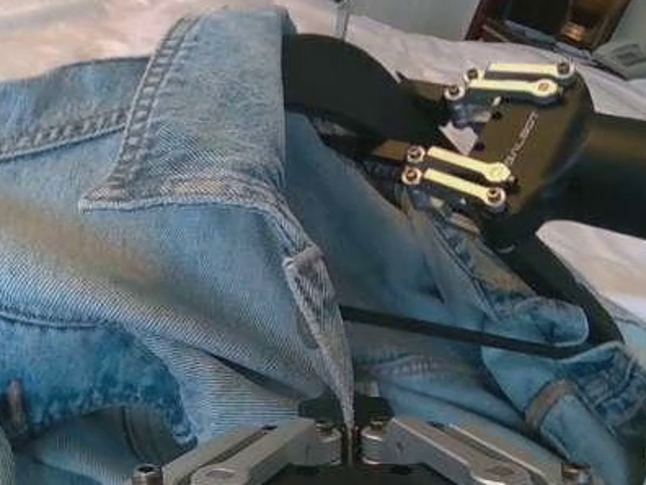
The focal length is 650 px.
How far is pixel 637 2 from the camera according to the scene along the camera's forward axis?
2.594 metres

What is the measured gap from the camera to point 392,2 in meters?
3.645

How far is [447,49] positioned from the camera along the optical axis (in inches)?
63.59

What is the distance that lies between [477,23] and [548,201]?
12.054 feet

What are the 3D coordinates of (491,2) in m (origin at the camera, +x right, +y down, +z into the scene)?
(0.938, -1.335, 3.634)

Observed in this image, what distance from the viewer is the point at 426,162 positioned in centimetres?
30.9

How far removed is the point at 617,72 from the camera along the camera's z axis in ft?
7.284

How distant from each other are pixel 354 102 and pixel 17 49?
517 millimetres

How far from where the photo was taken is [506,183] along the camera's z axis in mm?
285

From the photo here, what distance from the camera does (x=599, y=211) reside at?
0.277 metres

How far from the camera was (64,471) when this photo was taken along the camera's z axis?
0.248 metres

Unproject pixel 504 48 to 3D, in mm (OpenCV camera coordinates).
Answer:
(452, -483, 1622)

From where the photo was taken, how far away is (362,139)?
32.9 cm

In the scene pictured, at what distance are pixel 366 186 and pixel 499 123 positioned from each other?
7.1 cm

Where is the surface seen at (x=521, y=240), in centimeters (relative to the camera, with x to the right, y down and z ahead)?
(8.9, -0.1, 29.0)
